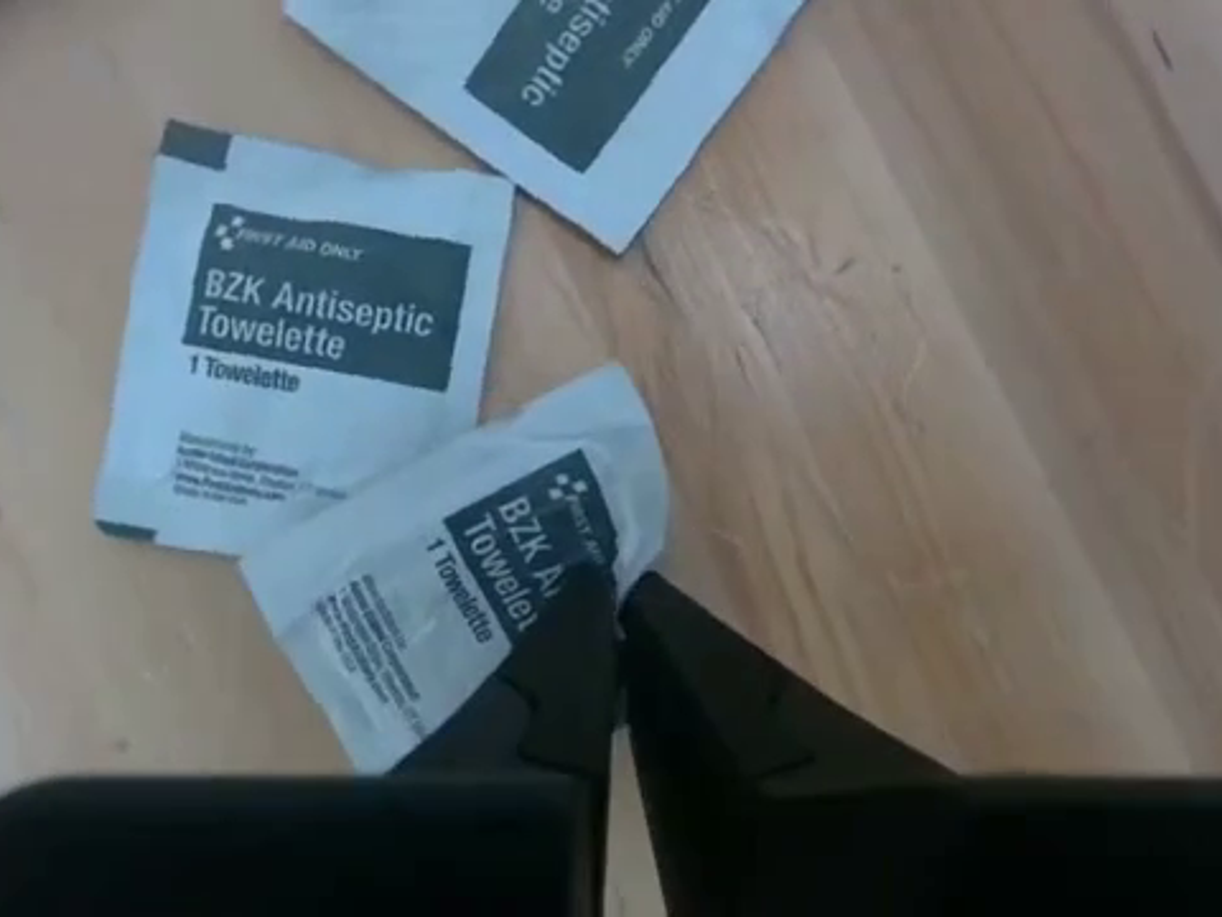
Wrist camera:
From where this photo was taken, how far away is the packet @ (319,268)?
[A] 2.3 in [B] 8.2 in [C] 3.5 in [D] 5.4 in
[C] 3.5 in
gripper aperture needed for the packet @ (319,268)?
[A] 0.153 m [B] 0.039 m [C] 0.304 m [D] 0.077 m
[B] 0.039 m
